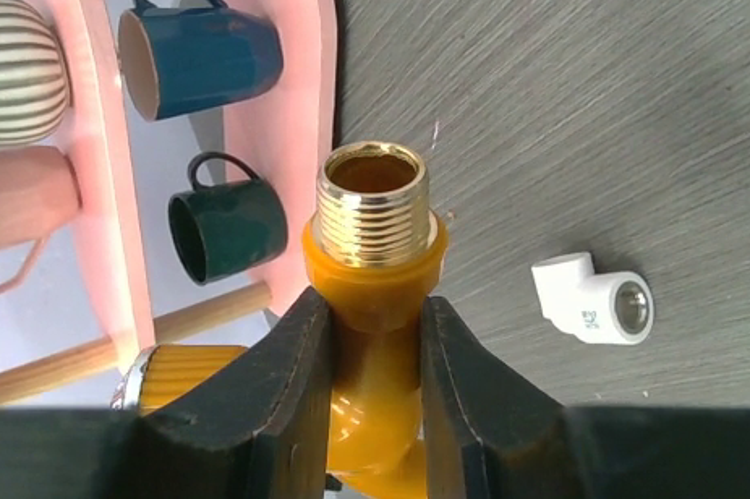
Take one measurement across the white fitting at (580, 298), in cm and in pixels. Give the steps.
Physical size ≈ 5.9 cm
Edge pixels: (540, 298), (651, 298)
Apparent size = 651 − 540 = 111 px
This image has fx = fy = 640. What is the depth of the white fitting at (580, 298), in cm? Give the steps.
Distance = focal length × physical size / apparent size = 640 × 5.9 / 111 = 34.0 cm
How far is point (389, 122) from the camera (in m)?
0.48
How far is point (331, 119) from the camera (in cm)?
51.4
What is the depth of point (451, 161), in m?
0.44
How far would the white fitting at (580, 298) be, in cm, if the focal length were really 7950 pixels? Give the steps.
Distance = focal length × physical size / apparent size = 7950 × 5.9 / 111 = 422.6 cm
